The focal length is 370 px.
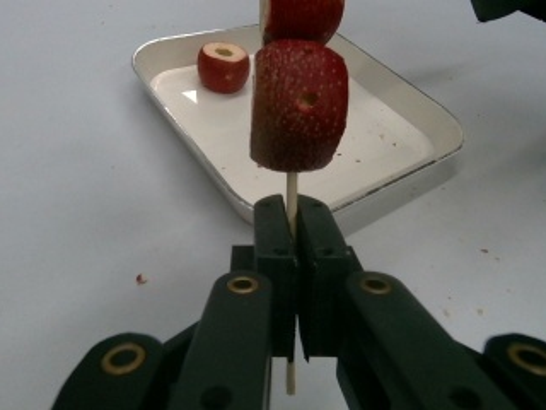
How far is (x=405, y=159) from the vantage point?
21.0cm

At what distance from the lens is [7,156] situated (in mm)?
159

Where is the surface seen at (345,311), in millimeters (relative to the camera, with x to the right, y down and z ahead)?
(13, 20, 70)

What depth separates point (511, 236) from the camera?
0.624 ft

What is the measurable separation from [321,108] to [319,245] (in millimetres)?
28

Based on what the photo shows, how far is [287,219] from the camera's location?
0.300 ft

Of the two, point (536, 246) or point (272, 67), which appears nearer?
point (272, 67)

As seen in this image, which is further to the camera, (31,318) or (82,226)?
(82,226)

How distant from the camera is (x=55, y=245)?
0.446ft

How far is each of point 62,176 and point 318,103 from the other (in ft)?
0.430

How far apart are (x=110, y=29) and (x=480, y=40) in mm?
333

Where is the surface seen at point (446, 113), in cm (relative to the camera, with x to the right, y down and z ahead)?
(10.0, -5.3, 22.1)

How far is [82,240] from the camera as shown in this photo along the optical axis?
140 mm

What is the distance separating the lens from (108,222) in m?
0.147

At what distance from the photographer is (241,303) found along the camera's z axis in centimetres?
6.4

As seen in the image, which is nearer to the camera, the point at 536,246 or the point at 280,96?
the point at 280,96

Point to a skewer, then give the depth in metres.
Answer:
[292,193], 0.090 metres
